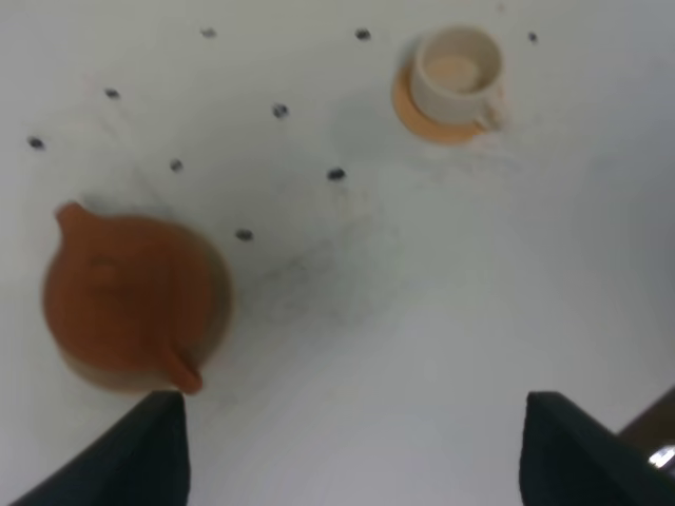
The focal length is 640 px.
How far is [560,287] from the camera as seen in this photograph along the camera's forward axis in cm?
39.3

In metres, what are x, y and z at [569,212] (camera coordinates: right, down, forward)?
(0.147, -0.023, 0.407)

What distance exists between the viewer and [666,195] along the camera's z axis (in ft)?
1.34

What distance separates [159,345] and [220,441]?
76mm

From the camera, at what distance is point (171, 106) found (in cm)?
44.3

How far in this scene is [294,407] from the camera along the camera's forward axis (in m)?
0.38

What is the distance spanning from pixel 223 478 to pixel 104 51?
0.30m

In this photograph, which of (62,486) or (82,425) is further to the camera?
(82,425)

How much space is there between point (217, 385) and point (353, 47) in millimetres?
247

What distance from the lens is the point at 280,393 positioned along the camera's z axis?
1.241ft

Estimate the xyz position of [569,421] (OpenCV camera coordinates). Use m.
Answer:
(0.037, 0.028, 0.104)

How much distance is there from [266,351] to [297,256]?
2.45 inches

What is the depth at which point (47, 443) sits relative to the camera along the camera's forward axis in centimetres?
37.3

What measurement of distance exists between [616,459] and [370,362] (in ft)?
0.96

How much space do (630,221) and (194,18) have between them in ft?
1.08

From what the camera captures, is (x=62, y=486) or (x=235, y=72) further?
(x=235, y=72)

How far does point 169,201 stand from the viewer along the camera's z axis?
1.376ft

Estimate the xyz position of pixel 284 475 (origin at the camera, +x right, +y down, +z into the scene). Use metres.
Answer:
(-0.029, 0.128, 0.365)

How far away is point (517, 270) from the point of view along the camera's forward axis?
15.62 inches

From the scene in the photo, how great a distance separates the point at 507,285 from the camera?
394 mm

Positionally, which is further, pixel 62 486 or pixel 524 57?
pixel 524 57
